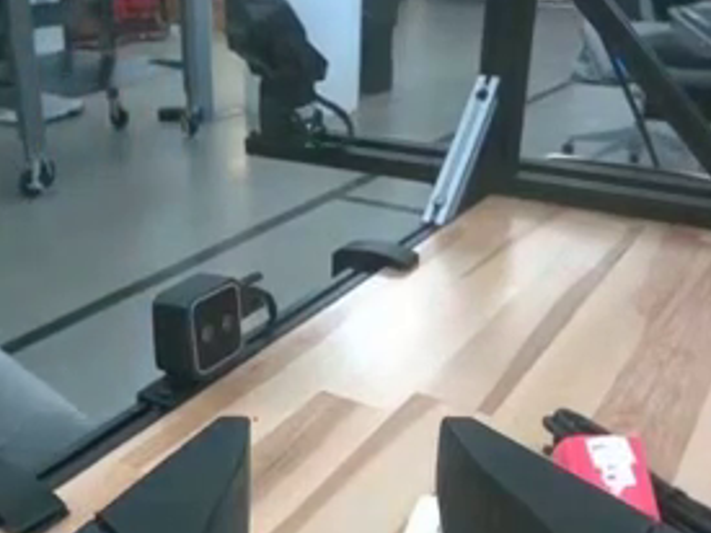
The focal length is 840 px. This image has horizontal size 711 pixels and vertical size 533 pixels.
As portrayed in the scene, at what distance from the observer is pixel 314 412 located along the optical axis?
441 mm

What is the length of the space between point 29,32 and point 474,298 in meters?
3.277

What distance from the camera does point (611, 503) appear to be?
82 mm

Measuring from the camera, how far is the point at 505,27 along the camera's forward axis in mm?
763

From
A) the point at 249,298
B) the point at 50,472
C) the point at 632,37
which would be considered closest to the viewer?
the point at 50,472

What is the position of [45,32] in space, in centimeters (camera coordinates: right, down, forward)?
(-138.8, -104.4, 366.9)

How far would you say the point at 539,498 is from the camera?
81mm

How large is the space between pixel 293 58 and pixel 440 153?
0.185m

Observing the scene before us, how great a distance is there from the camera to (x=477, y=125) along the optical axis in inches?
30.24

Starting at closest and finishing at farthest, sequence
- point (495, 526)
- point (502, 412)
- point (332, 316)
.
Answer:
point (495, 526)
point (502, 412)
point (332, 316)

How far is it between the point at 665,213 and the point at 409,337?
1.085 feet

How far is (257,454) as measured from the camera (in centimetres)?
40.4

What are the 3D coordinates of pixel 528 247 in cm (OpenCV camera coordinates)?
(13.4, -1.4, 68.3)

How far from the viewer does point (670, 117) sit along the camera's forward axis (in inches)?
28.76

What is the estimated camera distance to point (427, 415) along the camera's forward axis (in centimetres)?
44.4

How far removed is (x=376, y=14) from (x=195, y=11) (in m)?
1.031

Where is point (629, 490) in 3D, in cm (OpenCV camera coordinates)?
(10.4, 8.6, 33.1)

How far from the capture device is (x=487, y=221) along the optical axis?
0.742m

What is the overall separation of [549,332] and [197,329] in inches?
8.98

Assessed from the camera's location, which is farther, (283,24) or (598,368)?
(283,24)

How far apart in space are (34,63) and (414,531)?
352.6 centimetres

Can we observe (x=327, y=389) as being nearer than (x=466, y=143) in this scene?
Yes

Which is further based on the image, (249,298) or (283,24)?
(283,24)
